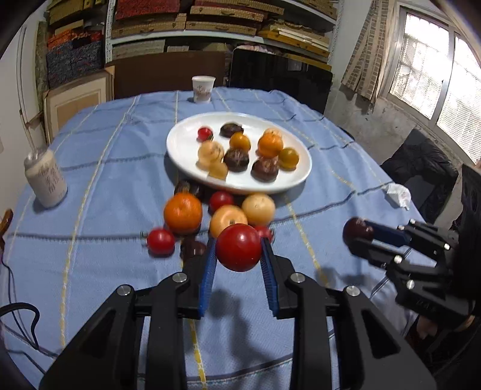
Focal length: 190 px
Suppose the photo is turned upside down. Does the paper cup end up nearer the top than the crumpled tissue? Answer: no
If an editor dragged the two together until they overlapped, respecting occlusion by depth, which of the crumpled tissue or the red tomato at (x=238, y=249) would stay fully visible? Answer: the red tomato
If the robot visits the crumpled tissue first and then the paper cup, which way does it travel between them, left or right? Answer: left
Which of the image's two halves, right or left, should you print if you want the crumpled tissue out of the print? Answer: left
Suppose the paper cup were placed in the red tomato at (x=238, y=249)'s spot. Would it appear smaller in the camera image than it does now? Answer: no
